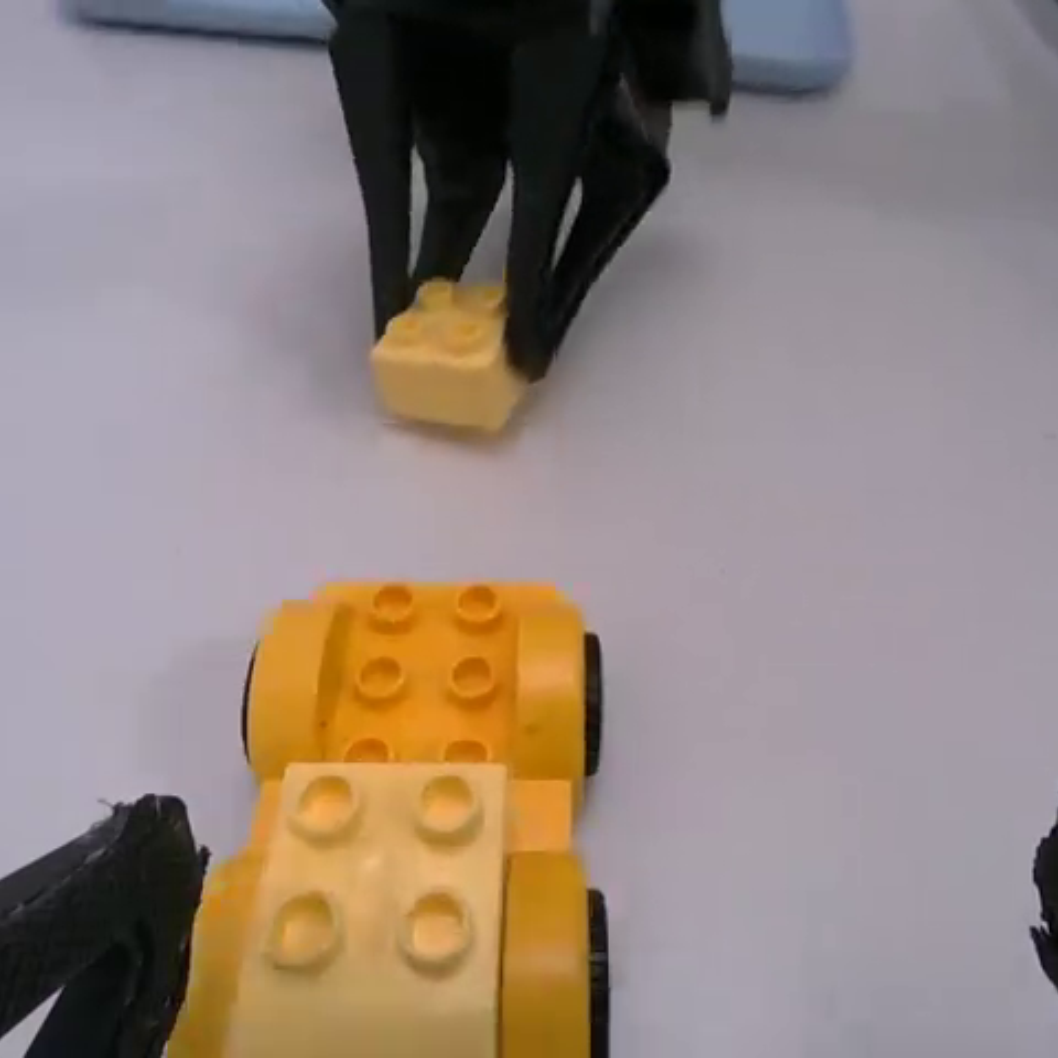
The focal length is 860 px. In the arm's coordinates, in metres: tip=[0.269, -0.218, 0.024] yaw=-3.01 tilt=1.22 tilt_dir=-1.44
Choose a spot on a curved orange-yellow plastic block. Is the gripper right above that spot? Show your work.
Curved orange-yellow plastic block: pixel (373, 673)
Spot straight below the gripper: (614, 955)
Gap right in the picture ≈ -0.042 m
Gap up in the picture ≈ 0.047 m
Picture right, in the arm's axes = (cos(yaw), sin(yaw)) = (cos(-3.01), sin(-3.01)) = (-0.991, -0.131)
Picture up, in the arm's axes = (-sin(yaw), cos(yaw)) = (0.131, -0.991)
Move = gap right · picture right + gap up · picture up = -0.042 · (-0.991, -0.131) + 0.047 · (0.131, -0.991) = (0.048, -0.041) m
Goal = tip + move = (0.269, -0.218) + (0.048, -0.041) = (0.317, -0.259) m
Distance to move = √(0.048² + (-0.041)²) = 0.063 m
Lined up (within 0.02 m)? 0.063 ≥ 0.02, so no
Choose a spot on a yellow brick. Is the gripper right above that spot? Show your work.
Yellow brick: pixel (373, 957)
Spot straight below the gripper: (614, 955)
Gap right in the picture ≈ -0.030 m
Gap up in the picture ≈ -0.005 m
Picture right, in the arm's axes = (cos(yaw), sin(yaw)) = (cos(-3.01), sin(-3.01)) = (-0.991, -0.131)
Picture up, in the arm's axes = (-sin(yaw), cos(yaw)) = (0.131, -0.991)
Move = gap right · picture right + gap up · picture up = -0.030 · (-0.991, -0.131) + (-0.005) · (0.131, -0.991) = (0.029, 0.009) m
Goal = tip + move = (0.269, -0.218) + (0.029, 0.009) = (0.298, -0.209) m
Distance to move = √(0.029² + 0.009²) = 0.030 m
Lined up (within 0.02 m)? 0.030 ≥ 0.02, so no
